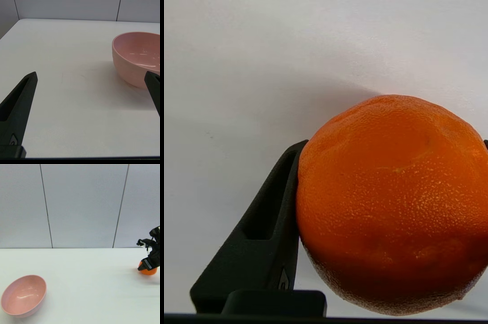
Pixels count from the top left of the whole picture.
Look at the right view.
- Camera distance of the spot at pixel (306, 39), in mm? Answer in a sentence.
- The spot at pixel (306, 39) appears at a camera distance of 152 mm.
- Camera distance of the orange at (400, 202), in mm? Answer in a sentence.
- The orange at (400, 202) appears at a camera distance of 73 mm.
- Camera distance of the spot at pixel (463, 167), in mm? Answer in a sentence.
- The spot at pixel (463, 167) appears at a camera distance of 76 mm.
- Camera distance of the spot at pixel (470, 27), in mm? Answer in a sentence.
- The spot at pixel (470, 27) appears at a camera distance of 149 mm.
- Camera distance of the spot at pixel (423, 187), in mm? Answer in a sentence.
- The spot at pixel (423, 187) appears at a camera distance of 73 mm.
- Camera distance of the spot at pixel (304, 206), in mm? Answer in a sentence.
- The spot at pixel (304, 206) appears at a camera distance of 88 mm.
